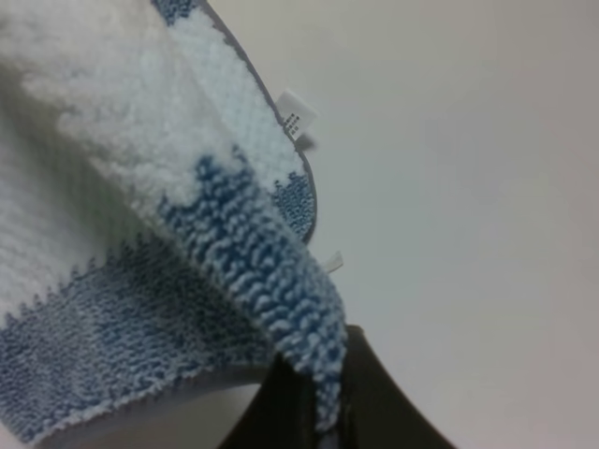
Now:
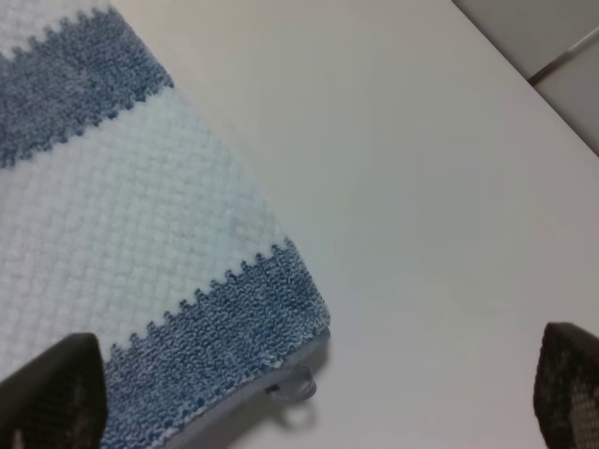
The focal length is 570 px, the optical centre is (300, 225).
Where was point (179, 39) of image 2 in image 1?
out of view
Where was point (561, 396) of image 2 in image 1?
on the gripper
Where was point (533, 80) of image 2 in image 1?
out of view
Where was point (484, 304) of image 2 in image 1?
[538, 243]
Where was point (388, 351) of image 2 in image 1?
[435, 282]
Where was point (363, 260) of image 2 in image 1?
[417, 187]
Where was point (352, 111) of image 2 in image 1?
[419, 25]
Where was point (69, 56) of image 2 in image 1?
out of view
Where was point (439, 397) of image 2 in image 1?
[483, 332]
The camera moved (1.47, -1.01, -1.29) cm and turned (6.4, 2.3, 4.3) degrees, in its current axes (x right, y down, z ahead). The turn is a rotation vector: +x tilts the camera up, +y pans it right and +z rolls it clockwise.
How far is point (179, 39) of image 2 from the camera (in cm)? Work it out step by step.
Match in image 1: out of view, so can't triangulate
Depth by eye ≈ 32.1 cm
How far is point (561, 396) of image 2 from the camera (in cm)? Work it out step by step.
Match in image 1: it moves with the camera, so can't triangulate
Depth by eye ≈ 11.8 cm
